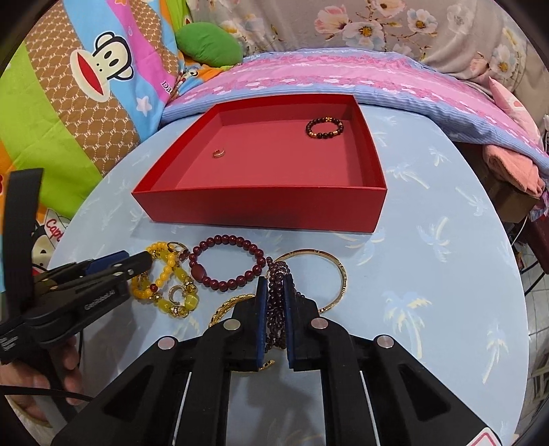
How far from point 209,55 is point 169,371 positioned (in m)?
1.003

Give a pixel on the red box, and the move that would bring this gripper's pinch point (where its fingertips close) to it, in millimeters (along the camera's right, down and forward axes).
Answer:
[260, 205], offset (-13, -56, 37)

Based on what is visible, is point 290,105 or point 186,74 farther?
point 186,74

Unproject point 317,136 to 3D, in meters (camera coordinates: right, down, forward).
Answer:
(0.058, -0.133, 0.275)

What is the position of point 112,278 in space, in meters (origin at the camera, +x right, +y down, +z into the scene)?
(-0.100, 0.029, 0.099)

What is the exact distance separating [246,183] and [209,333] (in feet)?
0.624

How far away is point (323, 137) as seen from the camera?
272 millimetres

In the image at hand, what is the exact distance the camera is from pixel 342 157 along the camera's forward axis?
239mm

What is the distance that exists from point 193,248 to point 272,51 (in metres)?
1.179

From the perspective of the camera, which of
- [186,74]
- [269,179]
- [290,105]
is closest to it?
[269,179]

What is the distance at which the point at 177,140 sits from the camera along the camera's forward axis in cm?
24.6

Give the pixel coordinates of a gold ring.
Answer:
(218, 152)

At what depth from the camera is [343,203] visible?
14.7 centimetres

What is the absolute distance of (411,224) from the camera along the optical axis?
167 millimetres

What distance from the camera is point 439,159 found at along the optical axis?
0.723 ft

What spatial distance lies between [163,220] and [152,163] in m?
0.187

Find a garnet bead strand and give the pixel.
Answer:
[276,294]

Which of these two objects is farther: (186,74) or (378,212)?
(186,74)

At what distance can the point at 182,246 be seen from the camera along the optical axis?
0.193 meters

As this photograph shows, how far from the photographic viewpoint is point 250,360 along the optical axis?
62 millimetres
